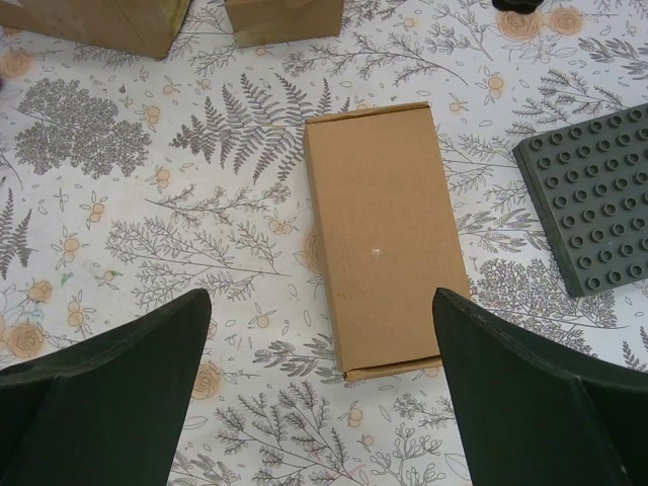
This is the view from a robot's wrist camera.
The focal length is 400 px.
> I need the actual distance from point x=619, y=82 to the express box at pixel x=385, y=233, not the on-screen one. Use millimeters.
Straight line: 258 mm.
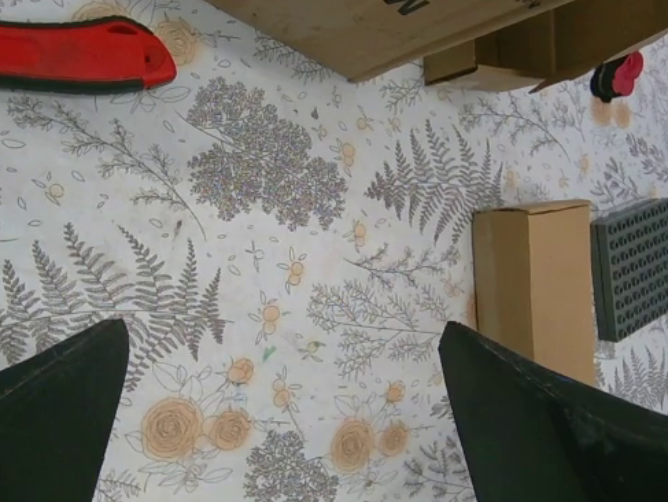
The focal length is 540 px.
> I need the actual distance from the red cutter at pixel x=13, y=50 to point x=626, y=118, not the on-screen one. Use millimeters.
Straight line: 596 mm.
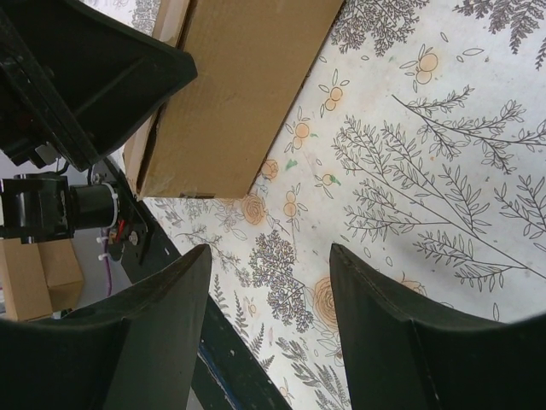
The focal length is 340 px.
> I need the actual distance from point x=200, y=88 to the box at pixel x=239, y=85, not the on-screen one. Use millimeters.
Straight line: 26 mm.
